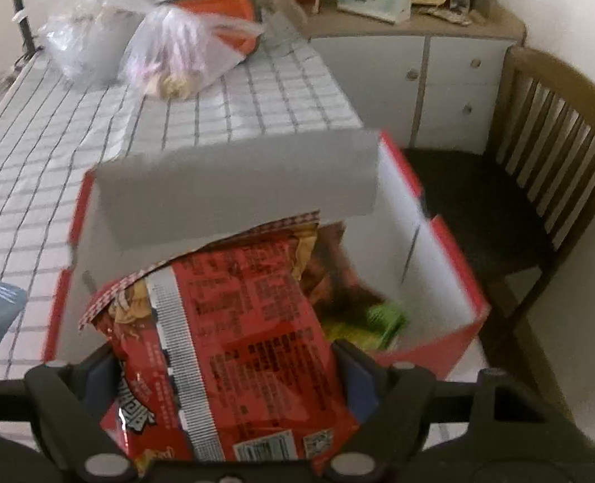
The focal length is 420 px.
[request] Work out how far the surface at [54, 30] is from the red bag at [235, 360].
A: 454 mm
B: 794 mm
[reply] B
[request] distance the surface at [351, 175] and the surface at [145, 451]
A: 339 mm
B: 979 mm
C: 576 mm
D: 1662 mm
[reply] A
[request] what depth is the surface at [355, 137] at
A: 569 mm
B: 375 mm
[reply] B
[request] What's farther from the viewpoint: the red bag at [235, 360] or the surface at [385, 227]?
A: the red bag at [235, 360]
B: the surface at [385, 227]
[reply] B
